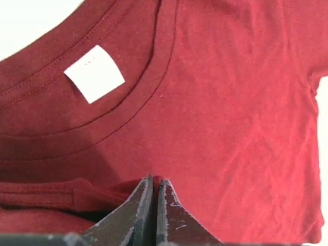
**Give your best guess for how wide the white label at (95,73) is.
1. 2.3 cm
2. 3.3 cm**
2.

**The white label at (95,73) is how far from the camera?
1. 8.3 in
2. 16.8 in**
1.

